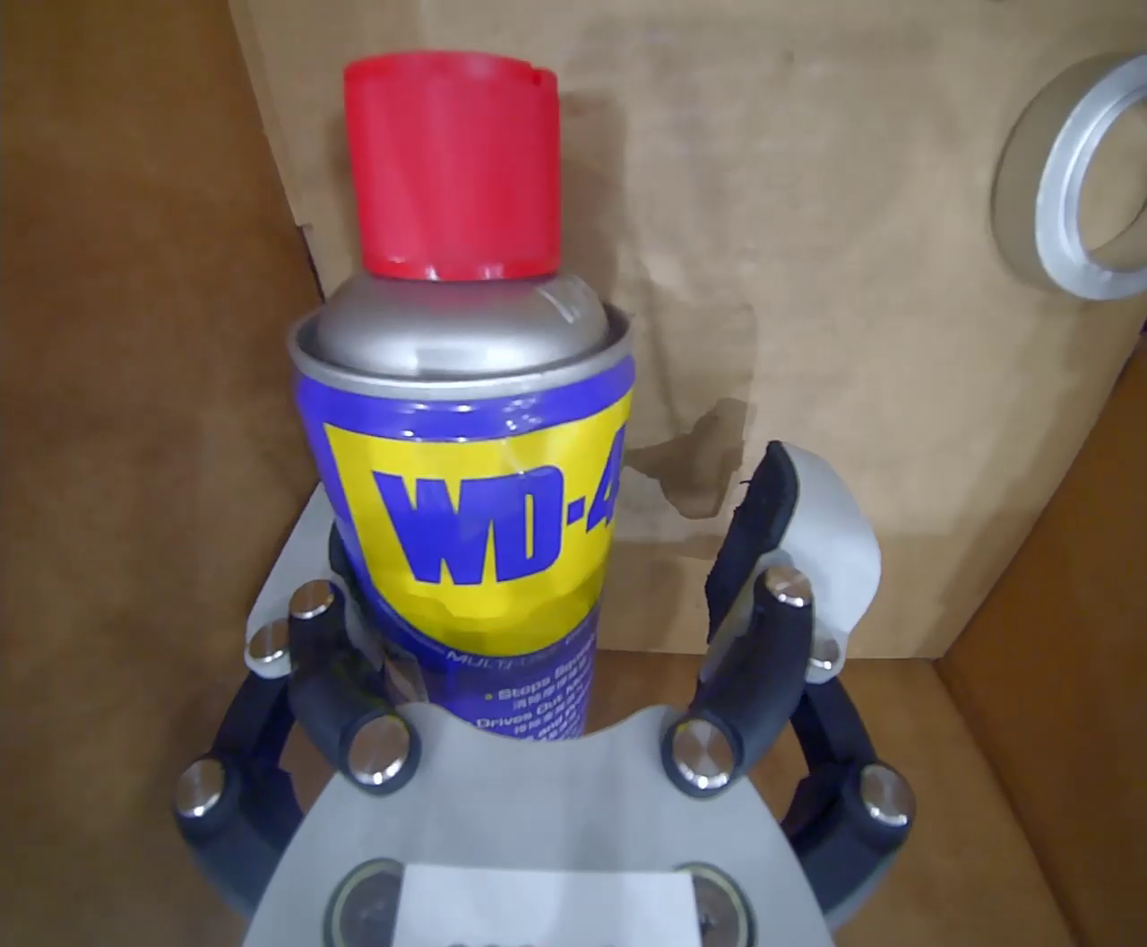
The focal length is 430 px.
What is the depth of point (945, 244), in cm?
8.8
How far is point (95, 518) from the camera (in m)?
0.06
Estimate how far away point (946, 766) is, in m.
0.14
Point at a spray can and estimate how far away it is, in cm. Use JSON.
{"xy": [463, 386], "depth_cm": 5.5}
